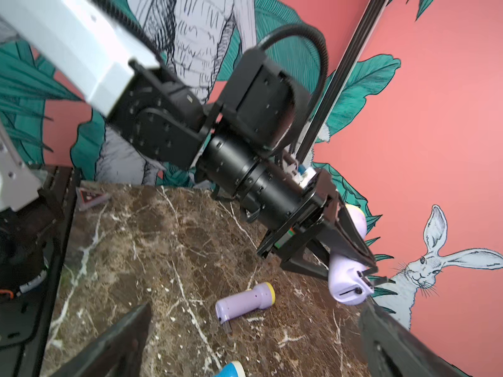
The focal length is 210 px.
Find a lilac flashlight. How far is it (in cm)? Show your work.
Pixel: (235, 305)
Opposite edges: (218, 320), (271, 285)
Size in pixels = √((271 − 218)² + (320 − 285)²) = 64 px
Physical size ≈ 12.2 cm
Distance = focal length × physical size ÷ size in pixels = 210 × 12.2 ÷ 64 = 40.0 cm
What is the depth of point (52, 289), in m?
0.338
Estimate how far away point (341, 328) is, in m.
0.488
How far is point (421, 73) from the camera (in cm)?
56.8
